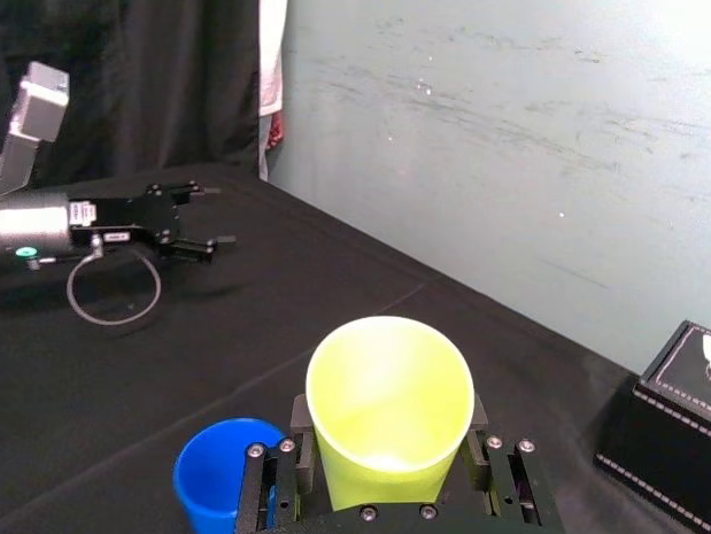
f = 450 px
If I'm looking through this camera, how far away is the blue cup at column 215, row 488? No need to be exact.
29 cm
Can you tell how far the yellow-green cup at column 387, row 408 is from the camera? No need to be exact.
20 cm
So how far away from us is point column 187, row 415 in this picture? No need to be exact.
38 cm
distance camera point column 549, row 40
No need to be exact.
70 cm
Point column 342, row 145 vs point column 602, row 411, which is nearer the lens?
point column 602, row 411
what is distance of point column 40, row 186 to the camera
No need to be exact.
80 cm
